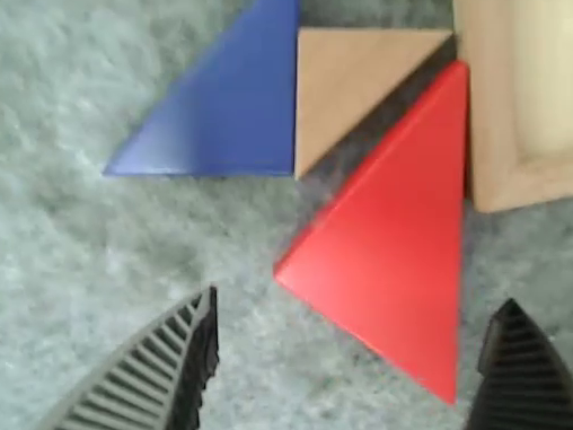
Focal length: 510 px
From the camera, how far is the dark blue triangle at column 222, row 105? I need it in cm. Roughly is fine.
11 cm or so.

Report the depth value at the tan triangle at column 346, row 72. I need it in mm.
Approximately 107 mm.

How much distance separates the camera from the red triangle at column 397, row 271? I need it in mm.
The depth is 123 mm.

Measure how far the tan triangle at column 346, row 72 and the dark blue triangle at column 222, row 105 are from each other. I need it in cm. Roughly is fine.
3 cm

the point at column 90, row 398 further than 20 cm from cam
nope

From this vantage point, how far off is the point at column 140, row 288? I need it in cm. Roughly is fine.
Estimated at 13 cm.

